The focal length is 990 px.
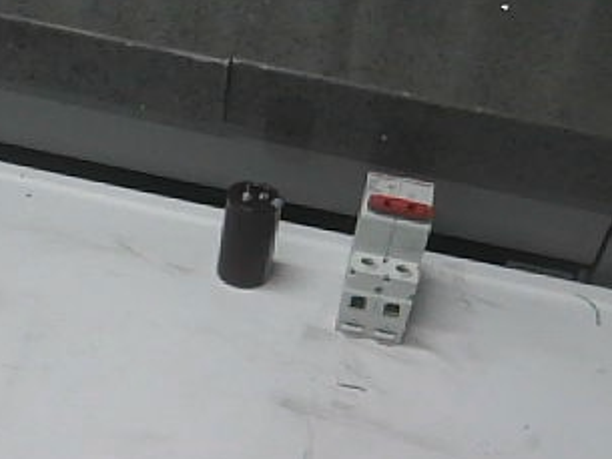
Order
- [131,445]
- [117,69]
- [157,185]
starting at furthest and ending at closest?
[157,185]
[117,69]
[131,445]

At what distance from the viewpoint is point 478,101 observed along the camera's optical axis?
0.55m

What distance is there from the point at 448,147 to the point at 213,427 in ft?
0.69

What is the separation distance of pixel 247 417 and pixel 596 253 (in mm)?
247

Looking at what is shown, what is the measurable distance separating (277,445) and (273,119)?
0.652ft

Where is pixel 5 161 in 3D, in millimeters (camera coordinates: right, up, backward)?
(-187, 43, -608)

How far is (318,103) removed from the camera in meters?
0.55

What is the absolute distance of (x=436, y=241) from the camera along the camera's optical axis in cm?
60.7

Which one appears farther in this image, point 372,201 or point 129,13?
point 129,13

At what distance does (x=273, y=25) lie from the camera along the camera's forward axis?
1.962ft

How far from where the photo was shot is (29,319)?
487 millimetres

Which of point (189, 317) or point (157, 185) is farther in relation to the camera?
point (157, 185)

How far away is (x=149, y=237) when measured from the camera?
0.56 m

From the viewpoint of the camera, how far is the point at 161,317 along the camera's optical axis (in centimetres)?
50.6

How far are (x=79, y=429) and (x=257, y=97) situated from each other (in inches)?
8.56

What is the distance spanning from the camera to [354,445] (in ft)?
1.48

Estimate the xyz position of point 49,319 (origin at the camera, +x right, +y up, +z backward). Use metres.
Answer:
(-0.130, -0.045, -0.490)

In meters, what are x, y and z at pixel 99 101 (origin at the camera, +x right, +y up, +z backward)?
(-0.119, 0.074, -0.571)

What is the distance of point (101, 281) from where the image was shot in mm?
523

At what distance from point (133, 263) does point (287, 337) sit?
9.9 cm

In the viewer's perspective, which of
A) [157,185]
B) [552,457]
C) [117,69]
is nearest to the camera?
[552,457]

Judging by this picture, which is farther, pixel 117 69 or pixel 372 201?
pixel 117 69

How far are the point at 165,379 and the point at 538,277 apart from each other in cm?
24.0
